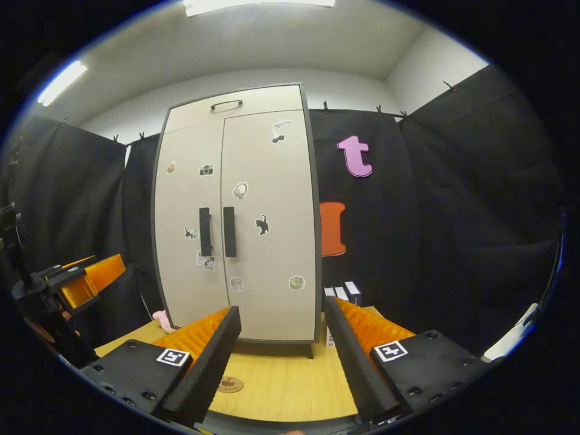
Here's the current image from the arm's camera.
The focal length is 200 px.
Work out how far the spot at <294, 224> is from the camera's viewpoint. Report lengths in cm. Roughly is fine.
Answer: 51
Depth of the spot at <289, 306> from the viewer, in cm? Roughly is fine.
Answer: 50
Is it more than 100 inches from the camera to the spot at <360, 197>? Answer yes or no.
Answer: no
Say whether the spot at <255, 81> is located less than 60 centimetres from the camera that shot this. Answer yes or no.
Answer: no
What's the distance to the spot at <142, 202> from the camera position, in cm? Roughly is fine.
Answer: 107
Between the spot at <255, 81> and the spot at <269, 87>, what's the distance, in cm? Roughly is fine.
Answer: 114
